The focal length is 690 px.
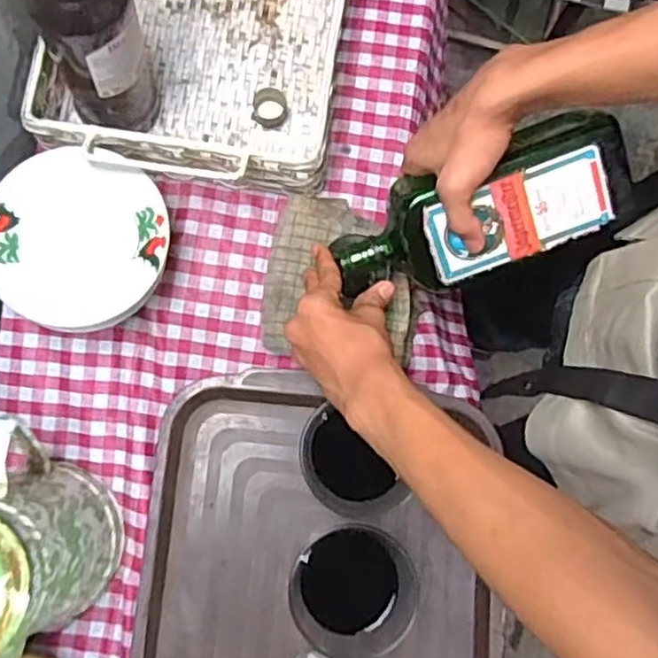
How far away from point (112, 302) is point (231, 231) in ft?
0.437

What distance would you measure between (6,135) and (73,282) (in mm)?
157

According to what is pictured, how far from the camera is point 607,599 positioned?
0.308m

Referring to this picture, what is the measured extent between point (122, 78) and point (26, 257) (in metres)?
0.164

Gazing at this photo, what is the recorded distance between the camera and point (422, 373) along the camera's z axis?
0.645 m

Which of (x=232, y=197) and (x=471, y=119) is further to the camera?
(x=232, y=197)

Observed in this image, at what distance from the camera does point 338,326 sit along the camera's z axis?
0.493 metres

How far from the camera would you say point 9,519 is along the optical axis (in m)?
0.448

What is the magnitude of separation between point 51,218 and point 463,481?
383 millimetres

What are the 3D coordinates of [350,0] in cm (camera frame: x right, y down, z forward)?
(2.1, -32.2, 65.6)

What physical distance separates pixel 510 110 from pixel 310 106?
236mm

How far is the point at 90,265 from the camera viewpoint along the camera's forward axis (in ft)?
1.793

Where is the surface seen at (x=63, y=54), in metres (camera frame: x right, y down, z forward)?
(-0.208, -0.215, 0.515)

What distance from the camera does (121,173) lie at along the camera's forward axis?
1.806 ft

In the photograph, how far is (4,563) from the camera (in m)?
0.422

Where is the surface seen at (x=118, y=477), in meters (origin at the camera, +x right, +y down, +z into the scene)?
(-0.189, 0.133, 0.617)

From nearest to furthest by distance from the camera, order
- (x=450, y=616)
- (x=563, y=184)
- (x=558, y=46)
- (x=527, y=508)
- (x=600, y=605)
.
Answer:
(x=600, y=605) < (x=527, y=508) < (x=558, y=46) < (x=563, y=184) < (x=450, y=616)

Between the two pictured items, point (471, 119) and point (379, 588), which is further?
point (379, 588)

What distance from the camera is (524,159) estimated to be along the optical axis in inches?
20.21

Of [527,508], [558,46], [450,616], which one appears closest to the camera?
[527,508]

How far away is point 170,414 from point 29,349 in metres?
0.139

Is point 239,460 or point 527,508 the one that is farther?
point 239,460

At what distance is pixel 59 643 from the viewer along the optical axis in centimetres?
59.2
